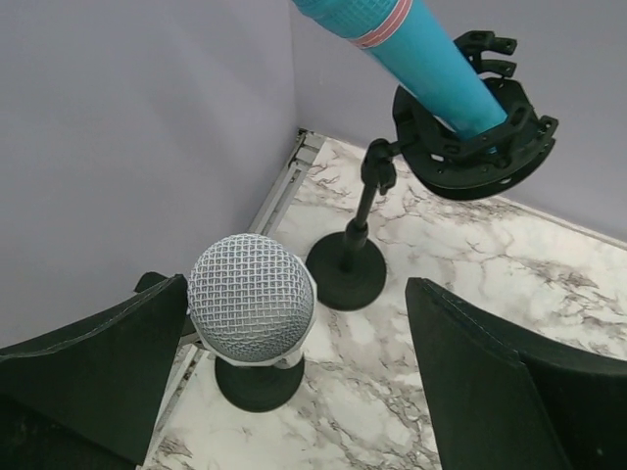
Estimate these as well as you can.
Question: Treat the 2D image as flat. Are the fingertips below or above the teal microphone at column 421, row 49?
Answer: below

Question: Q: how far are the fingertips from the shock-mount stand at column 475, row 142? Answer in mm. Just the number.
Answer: 144

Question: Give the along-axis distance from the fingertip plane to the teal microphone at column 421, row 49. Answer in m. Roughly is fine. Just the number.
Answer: 0.11

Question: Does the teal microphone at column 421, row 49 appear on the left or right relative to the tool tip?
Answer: right

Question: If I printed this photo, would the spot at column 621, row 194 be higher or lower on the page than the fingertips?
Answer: higher

